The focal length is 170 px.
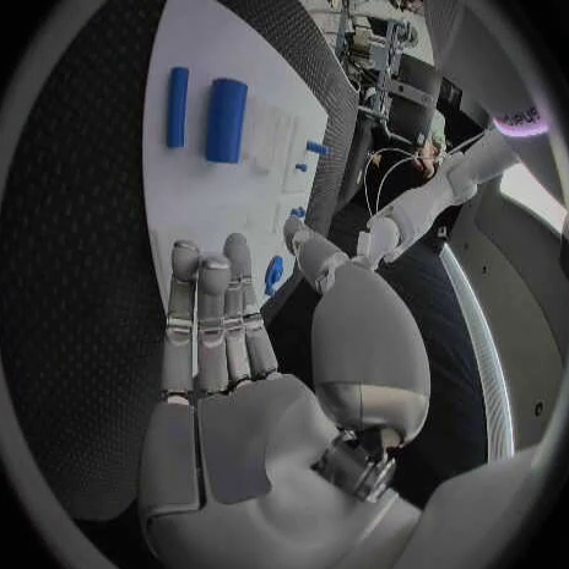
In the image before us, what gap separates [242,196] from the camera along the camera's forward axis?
193 mm

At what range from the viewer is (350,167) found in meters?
1.224

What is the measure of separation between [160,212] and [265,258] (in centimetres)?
21.8

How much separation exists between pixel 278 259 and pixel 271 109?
235 mm

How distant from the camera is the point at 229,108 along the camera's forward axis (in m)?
0.095

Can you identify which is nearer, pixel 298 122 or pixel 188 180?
pixel 188 180

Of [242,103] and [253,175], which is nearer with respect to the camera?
[242,103]

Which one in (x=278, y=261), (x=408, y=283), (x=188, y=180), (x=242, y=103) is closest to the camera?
(x=242, y=103)

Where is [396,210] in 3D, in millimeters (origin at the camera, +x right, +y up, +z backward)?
(296, 155, -359)

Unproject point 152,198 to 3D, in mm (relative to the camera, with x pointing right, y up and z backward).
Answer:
(-106, 56, -100)

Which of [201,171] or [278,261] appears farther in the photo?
[278,261]

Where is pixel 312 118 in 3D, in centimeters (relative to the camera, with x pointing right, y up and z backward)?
(5.4, 25.4, -25.1)

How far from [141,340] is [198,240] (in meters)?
0.115

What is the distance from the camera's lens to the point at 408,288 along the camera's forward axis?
1.354m

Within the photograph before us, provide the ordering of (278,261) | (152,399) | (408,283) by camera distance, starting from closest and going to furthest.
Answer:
(152,399)
(278,261)
(408,283)

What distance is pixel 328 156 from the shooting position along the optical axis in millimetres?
411

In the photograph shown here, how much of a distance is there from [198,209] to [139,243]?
0.208 feet

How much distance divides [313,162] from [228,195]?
0.841ft

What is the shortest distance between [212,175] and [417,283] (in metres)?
1.918

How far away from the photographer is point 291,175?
0.888 ft

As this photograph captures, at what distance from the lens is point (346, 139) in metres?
0.512

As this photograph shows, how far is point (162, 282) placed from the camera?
0.137 metres

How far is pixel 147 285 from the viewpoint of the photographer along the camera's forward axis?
0.426 ft
